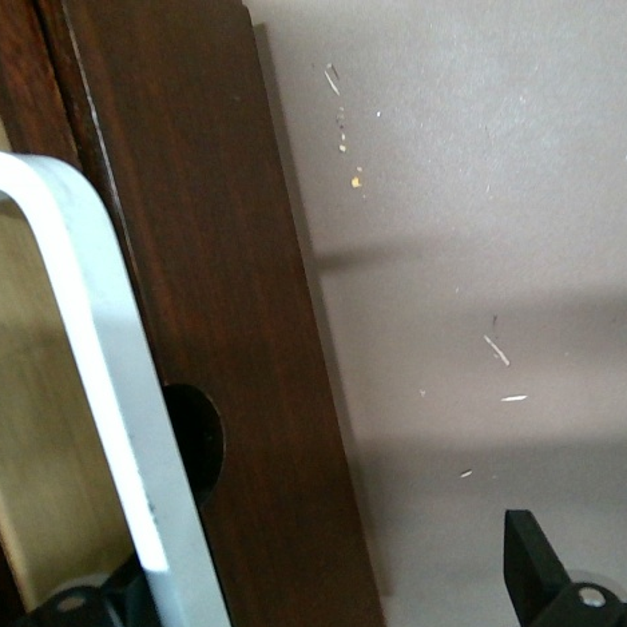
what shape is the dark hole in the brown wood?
round
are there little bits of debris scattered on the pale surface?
yes, a few small bits
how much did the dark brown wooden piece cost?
can't tell from the photo
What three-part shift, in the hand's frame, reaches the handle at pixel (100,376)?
Left 4.7 centimetres, up 5.7 centimetres, back 5.6 centimetres.
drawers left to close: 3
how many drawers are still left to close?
3 drawers
